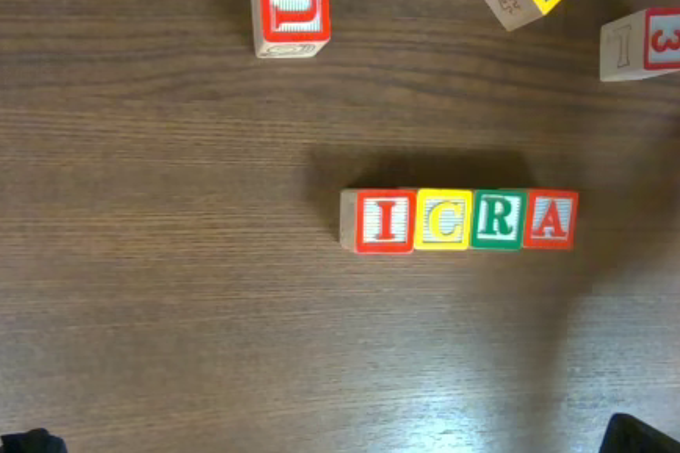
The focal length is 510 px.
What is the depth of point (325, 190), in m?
0.267
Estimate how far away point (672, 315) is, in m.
0.334
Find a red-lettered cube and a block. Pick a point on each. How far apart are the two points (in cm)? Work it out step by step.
Red-lettered cube: pixel (552, 217), depth ≈ 26.6 cm
Block: pixel (290, 30), depth ≈ 22.0 cm
Gap across the image ≈ 15.5 cm
Depth gap = 26.6 - 22.0 = 4.6 cm
Straight-line distance = sqrt(gap across the image^2 + depth gap^2) = sqrt(15.5^2 + 4.6^2) = 16.2 cm
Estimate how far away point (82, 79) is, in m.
0.233
